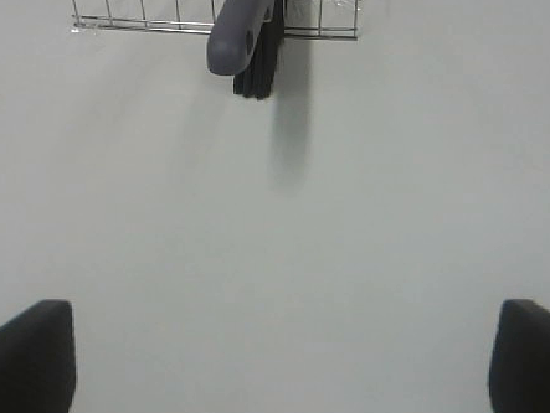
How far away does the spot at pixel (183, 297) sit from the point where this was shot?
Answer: Approx. 42.4cm.
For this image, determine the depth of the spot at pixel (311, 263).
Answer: Approx. 44.0cm.
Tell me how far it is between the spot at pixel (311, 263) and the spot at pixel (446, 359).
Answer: Approx. 10.9cm.
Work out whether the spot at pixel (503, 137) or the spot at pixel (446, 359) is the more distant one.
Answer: The spot at pixel (503, 137).
